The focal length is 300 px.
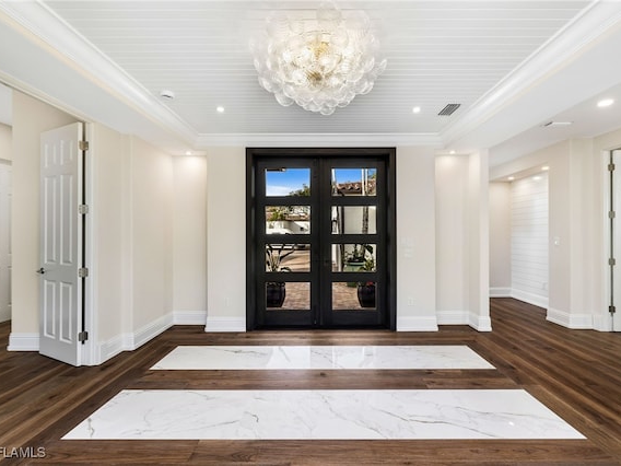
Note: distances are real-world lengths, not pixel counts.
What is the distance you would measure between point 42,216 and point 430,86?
4509 mm

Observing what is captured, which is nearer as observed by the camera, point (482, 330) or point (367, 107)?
point (367, 107)

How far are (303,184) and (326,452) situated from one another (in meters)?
3.45

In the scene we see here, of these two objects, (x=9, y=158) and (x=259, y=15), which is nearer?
(x=259, y=15)

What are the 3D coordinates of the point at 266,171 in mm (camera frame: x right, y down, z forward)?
(-669, -948, 4686)

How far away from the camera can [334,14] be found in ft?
6.33

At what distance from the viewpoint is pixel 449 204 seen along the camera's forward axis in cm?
477

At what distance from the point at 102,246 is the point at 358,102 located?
131 inches

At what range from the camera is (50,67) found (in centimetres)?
233

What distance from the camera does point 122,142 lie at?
3.85 metres

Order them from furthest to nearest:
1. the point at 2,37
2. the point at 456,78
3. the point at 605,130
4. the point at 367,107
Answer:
the point at 605,130 → the point at 367,107 → the point at 456,78 → the point at 2,37

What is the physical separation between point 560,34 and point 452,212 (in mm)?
2887

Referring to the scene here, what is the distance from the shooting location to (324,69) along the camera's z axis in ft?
7.03

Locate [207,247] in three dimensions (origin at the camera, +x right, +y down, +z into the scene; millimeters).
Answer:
(-1600, 229, 4796)

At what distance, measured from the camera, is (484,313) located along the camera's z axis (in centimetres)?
440

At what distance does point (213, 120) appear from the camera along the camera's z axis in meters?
3.92

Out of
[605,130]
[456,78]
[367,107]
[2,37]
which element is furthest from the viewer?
[605,130]

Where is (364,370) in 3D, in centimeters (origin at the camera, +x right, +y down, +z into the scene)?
(57, 143, 315)

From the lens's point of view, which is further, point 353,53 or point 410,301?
point 410,301

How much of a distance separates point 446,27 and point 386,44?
0.42 metres

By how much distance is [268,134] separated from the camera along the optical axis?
4.35 m

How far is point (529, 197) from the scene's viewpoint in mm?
6034

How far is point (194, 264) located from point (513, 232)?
6.53m
